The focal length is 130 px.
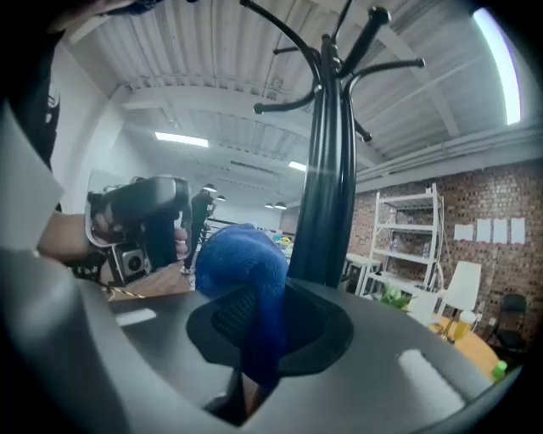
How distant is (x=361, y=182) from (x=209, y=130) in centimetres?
404.1

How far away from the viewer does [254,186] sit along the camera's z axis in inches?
193.43

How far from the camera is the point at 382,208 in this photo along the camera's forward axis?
2.281 meters

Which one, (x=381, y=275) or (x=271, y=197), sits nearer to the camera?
(x=381, y=275)

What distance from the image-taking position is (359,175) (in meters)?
2.603

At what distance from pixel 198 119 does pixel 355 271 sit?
4.952m

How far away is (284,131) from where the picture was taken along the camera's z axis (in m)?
2.335

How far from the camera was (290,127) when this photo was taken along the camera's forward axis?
176.1 cm

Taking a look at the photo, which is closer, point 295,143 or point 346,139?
point 346,139

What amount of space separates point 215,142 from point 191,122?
92.8 cm

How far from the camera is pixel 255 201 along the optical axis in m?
4.986

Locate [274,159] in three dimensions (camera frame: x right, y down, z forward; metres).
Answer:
(0.000, -1.547, 3.424)

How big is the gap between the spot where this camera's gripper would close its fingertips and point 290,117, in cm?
221.3

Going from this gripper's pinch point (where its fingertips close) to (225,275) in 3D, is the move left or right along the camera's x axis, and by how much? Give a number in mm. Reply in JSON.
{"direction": "left", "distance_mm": 28}

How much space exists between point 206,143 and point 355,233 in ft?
12.749

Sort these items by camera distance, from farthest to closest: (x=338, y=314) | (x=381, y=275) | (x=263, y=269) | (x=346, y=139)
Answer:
(x=381, y=275) → (x=346, y=139) → (x=263, y=269) → (x=338, y=314)

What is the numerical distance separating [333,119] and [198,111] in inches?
121.05

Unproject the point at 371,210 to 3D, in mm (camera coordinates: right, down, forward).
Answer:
(2237, -98, 2558)

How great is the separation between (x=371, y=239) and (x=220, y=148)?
452.5 cm

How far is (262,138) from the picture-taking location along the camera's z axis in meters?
2.711

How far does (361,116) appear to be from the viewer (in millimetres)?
1454

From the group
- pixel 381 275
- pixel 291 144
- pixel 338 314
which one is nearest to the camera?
pixel 338 314

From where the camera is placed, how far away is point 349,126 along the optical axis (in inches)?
4.58

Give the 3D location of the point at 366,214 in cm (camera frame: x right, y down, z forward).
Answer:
(218.4, -2.0, 268.1)

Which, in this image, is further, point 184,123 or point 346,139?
point 184,123

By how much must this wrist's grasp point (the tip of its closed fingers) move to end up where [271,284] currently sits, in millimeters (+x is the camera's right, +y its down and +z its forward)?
(5, -2, -19)

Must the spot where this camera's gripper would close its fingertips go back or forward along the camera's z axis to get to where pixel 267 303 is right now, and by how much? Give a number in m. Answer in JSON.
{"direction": "back", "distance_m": 0.022}
